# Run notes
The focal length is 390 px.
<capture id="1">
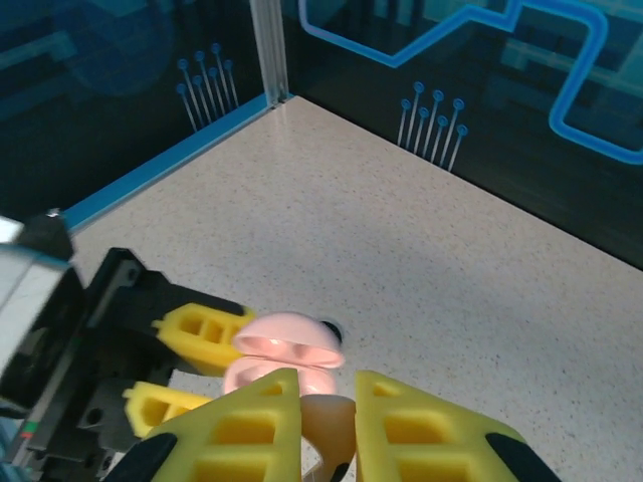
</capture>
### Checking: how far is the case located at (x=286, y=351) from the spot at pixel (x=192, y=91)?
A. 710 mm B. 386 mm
A.

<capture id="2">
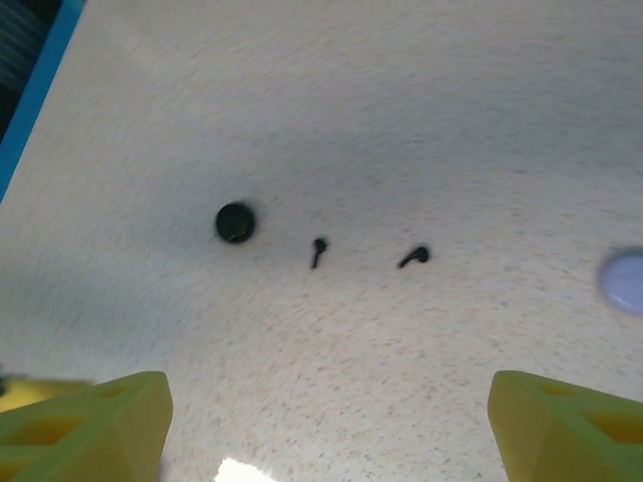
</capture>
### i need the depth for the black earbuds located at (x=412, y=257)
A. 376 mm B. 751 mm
A.

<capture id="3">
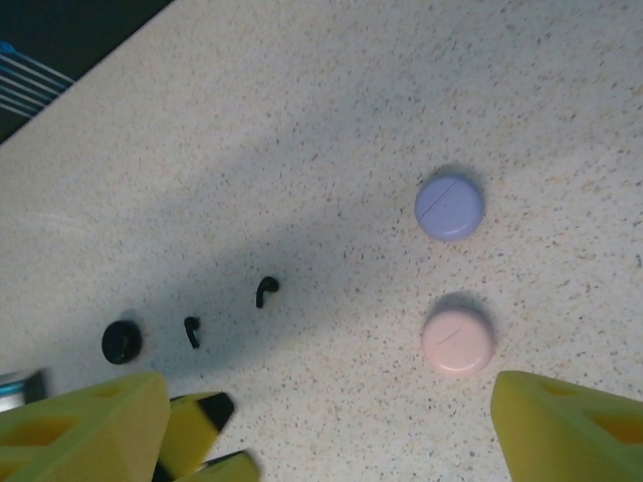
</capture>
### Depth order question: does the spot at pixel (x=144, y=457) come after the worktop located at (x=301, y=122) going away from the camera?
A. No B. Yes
A.

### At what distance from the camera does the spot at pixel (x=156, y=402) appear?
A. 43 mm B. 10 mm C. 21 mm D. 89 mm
D.

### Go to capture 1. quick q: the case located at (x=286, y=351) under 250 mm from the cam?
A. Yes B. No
A.

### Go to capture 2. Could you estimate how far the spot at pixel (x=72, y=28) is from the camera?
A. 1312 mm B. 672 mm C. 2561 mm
B.

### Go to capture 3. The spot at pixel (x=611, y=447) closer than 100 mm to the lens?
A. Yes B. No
A.

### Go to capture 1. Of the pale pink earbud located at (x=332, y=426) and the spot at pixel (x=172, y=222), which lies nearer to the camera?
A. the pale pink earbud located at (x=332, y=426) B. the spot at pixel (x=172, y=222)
A.

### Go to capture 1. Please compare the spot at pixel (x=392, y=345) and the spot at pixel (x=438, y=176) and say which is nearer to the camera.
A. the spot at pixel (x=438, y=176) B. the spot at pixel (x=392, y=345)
B.

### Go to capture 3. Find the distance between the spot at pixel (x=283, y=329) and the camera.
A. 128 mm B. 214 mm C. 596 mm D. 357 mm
D.

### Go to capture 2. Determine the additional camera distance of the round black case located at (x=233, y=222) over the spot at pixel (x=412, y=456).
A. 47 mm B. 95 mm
B.

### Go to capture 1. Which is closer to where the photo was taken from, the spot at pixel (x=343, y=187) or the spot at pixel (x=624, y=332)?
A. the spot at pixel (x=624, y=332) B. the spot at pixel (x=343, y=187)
A.

